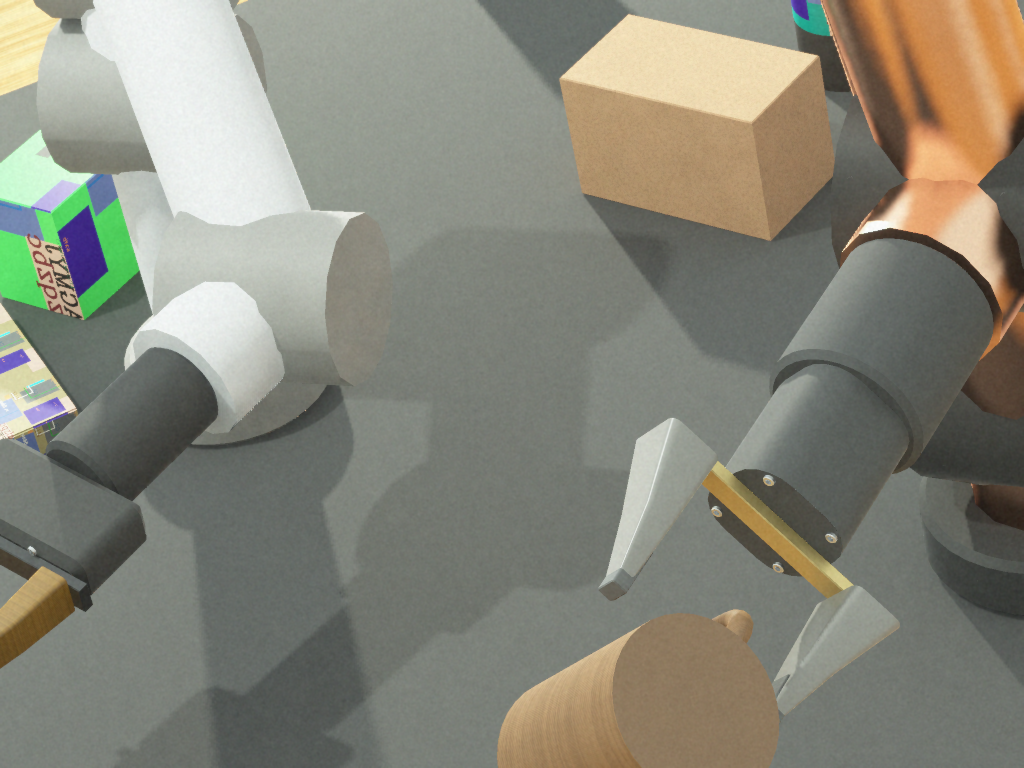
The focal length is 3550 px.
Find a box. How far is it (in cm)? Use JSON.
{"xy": [699, 125], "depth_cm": 200.0}
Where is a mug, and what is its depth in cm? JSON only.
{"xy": [652, 703], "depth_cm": 129.9}
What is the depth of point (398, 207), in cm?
211.8
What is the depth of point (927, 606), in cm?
175.5
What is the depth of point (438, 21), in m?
2.280
